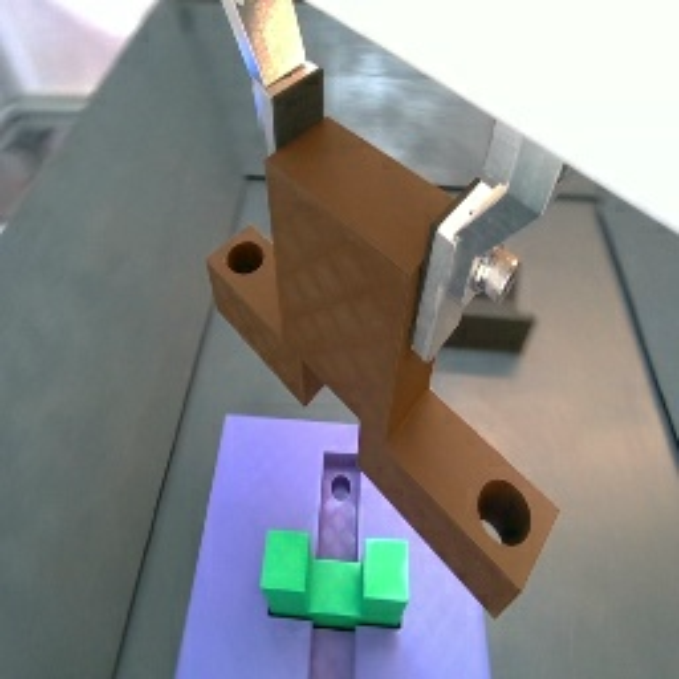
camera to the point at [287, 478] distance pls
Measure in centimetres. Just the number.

37.3

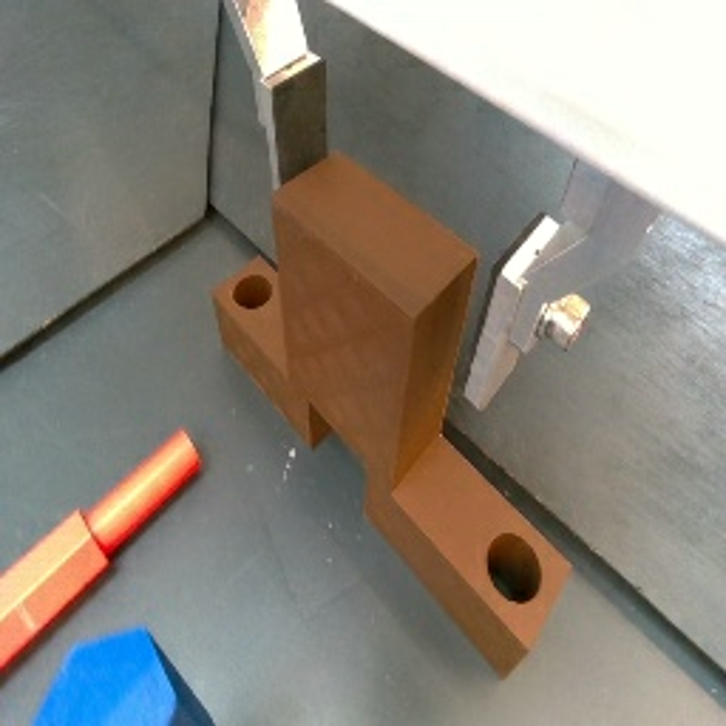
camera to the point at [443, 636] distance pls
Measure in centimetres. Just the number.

17.2

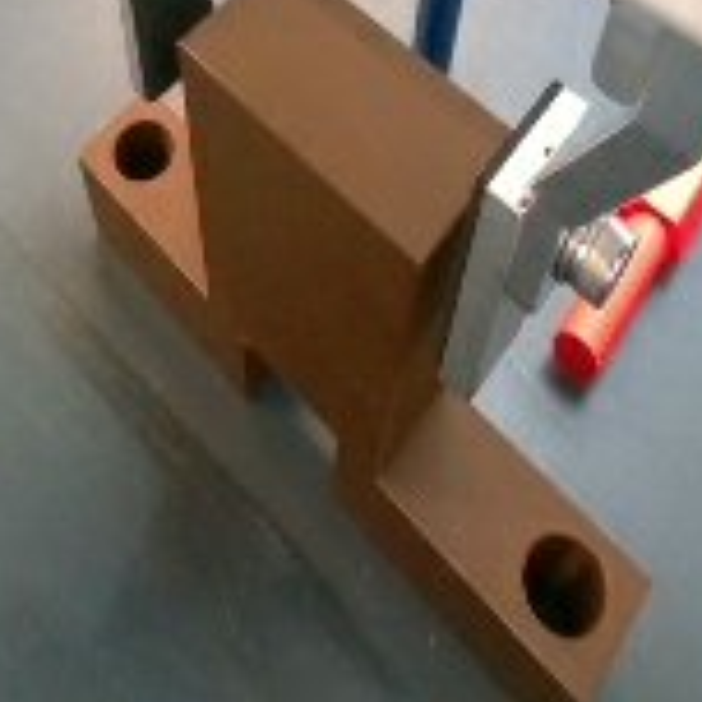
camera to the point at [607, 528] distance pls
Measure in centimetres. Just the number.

21.5

